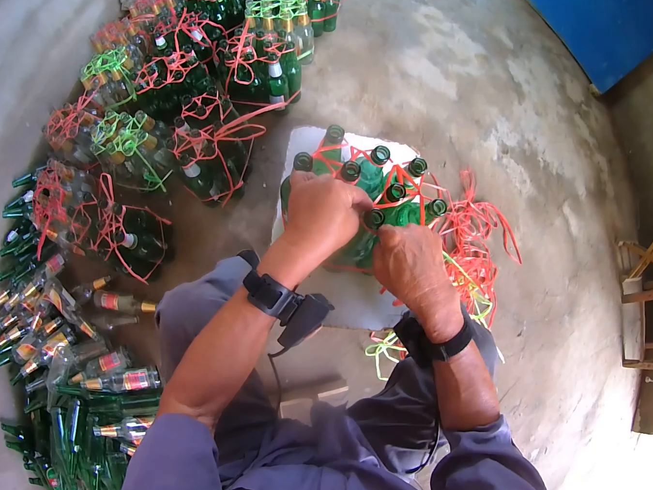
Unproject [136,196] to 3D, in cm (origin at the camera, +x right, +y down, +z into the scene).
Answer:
(-64.6, -16.0, 85.8)

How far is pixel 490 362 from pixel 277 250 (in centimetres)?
33.9

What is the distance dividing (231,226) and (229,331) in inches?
24.08

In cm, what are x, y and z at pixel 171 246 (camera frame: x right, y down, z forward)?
(-47.0, 0.7, 81.8)

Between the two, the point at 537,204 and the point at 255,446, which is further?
the point at 537,204

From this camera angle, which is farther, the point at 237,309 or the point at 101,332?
the point at 101,332

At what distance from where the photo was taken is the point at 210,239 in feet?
2.76

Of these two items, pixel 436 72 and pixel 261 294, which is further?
pixel 436 72

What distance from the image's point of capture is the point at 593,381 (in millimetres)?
903

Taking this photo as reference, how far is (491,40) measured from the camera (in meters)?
1.19

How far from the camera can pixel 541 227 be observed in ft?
3.27

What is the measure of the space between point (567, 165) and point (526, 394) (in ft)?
3.63

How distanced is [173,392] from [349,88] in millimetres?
1054

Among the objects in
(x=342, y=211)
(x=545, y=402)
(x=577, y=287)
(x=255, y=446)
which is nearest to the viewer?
(x=342, y=211)

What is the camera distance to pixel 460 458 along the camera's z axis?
259 mm

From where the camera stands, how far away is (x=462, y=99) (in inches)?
41.72

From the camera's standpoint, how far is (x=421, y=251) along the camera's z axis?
32.4 centimetres

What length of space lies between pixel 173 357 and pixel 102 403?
64.7 cm

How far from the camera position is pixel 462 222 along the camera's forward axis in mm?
932

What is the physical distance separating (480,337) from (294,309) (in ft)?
0.91

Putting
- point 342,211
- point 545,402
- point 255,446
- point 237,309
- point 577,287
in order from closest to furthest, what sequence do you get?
point 237,309 → point 342,211 → point 255,446 → point 545,402 → point 577,287

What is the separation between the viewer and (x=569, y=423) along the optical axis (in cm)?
86.1

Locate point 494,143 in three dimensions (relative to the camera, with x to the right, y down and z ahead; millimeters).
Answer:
(687, -410, 1032)
